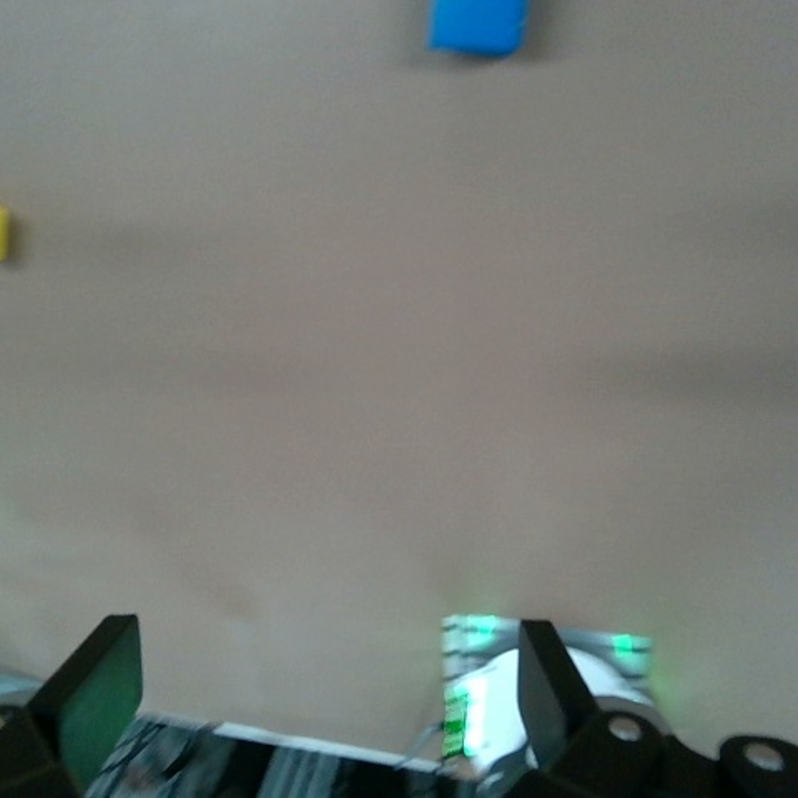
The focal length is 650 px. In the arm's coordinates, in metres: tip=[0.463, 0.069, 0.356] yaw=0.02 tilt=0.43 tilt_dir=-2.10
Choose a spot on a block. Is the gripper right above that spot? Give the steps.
Block: pixel (464, 25)
Spot straight below the gripper: (469, 265)
Gap right in the picture ≈ -0.006 m
Gap up in the picture ≈ 0.150 m
Picture right, in the arm's axes = (cos(yaw), sin(yaw)) = (cos(0.02), sin(0.02)) = (1.000, 0.020)
Picture up, in the arm's axes = (-sin(yaw), cos(yaw)) = (-0.020, 1.000)
Move = gap right * picture right + gap up * picture up = -0.006 * (1.000, 0.020) + 0.150 * (-0.020, 1.000) = (-0.009, 0.150) m
Target = tip + move = (0.463, 0.069) + (-0.009, 0.150) = (0.454, 0.219) m
Distance to move = sqrt((-0.009)^2 + 0.150^2) = 0.150 m
Lined up (within 0.02 m)? 0.150 >= 0.02, so no
